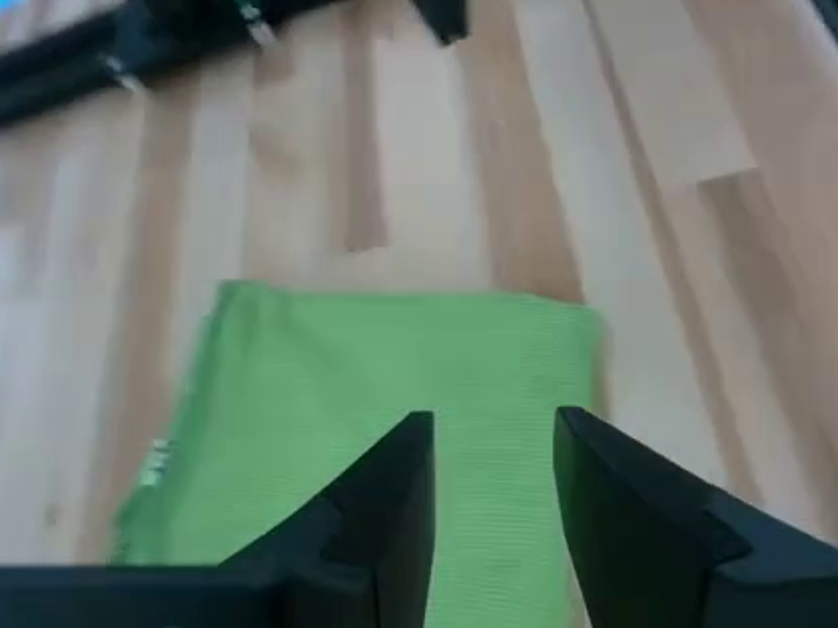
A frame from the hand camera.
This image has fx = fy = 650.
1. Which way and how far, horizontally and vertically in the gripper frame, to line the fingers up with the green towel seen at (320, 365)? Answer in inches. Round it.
left: 3, down: 3
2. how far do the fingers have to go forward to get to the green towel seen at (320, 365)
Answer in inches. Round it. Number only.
8
